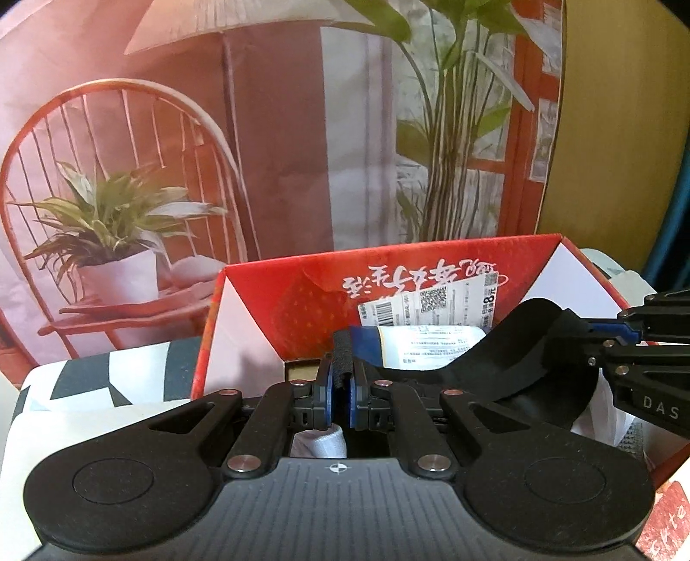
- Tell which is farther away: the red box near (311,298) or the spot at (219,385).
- the red box near (311,298)
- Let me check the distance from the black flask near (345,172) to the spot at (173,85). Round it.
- I can't spot any black flask.
